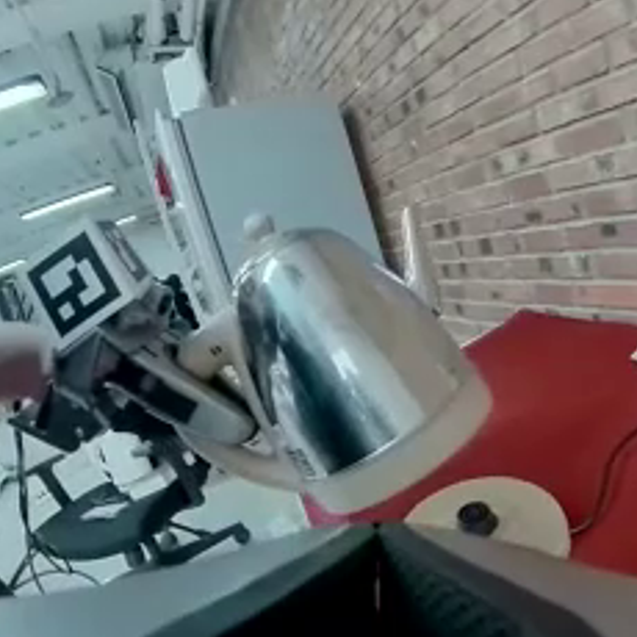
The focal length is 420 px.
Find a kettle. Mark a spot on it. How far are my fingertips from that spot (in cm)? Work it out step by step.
Where the fingertips would meet: pixel (350, 514), depth: about 10.7 cm
Kettle: pixel (361, 397), depth: about 24.5 cm
Forward = object depth - fingertip depth = 24.5 - 10.7 = 13.8 cm
Right of the fingertips: about -0.2 cm
Down from the fingertips: about -0.6 cm
Distance = sqrt(forward^2 + right^2 + down^2) = sqrt(13.8^2 + (-0.2)^2 + (-0.6)^2) = 13.8 cm
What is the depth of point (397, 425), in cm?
24.0
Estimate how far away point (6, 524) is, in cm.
231.8
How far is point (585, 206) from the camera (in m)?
0.722
